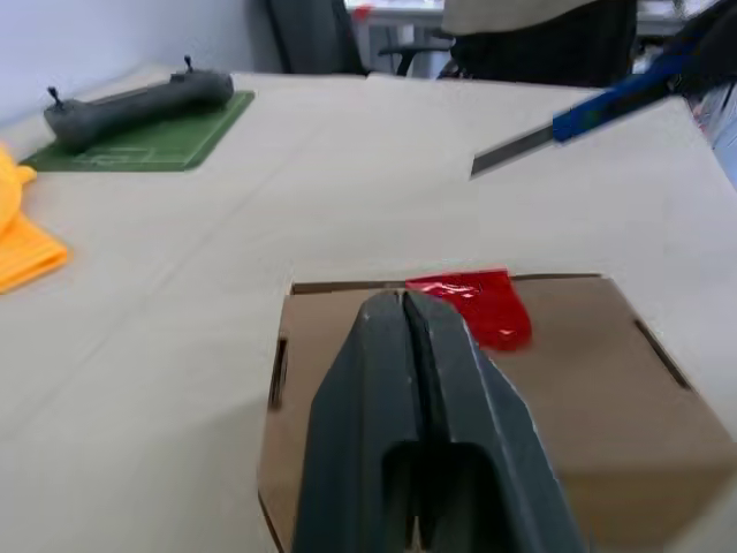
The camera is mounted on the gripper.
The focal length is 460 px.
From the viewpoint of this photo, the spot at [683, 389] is 6.0in away.
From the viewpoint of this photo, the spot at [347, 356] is 2.8in away.
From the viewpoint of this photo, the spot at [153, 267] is 13.4in away.
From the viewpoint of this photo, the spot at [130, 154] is 20.1in away.
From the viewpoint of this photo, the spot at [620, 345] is 6.7in away.
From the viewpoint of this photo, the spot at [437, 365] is 2.6in away.
